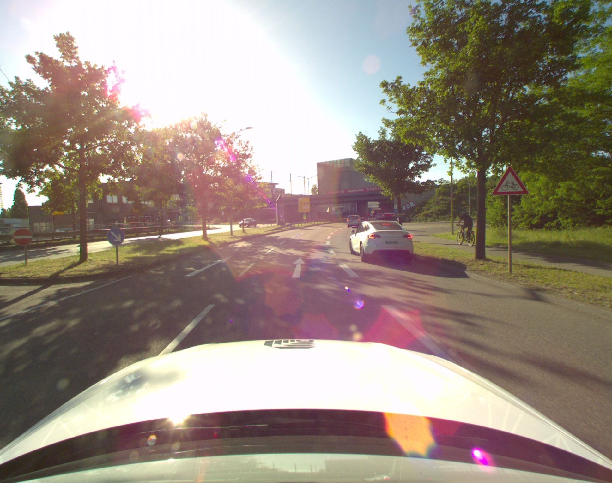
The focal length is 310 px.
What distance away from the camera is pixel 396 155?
728 inches

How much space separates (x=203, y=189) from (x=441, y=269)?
705 inches

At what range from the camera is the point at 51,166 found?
9.29m

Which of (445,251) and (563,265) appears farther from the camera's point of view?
(445,251)

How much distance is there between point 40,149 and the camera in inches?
316

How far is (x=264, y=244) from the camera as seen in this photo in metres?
20.4

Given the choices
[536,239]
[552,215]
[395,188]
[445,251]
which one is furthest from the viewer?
[552,215]

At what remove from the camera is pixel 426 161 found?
19.5 metres

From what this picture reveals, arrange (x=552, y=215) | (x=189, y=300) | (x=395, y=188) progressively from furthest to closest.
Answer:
(x=552, y=215), (x=395, y=188), (x=189, y=300)

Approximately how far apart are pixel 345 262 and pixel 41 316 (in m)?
9.27

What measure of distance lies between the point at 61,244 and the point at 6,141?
549 inches

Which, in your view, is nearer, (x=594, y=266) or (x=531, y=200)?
(x=594, y=266)

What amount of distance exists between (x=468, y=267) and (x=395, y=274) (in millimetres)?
2159

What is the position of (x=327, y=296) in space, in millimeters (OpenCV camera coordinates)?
(421, 1130, 6547)

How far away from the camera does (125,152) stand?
10.1 metres

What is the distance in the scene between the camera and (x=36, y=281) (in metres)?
7.64

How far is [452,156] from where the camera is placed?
34.8 feet

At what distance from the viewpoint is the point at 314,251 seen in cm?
1665

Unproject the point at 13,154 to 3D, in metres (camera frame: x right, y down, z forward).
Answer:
(-8.11, -2.36, 7.79)

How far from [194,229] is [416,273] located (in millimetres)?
37309

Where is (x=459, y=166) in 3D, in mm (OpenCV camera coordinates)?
(5358, -2612, 11062)

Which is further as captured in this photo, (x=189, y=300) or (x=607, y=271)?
(x=607, y=271)

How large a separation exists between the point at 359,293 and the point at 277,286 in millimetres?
2032
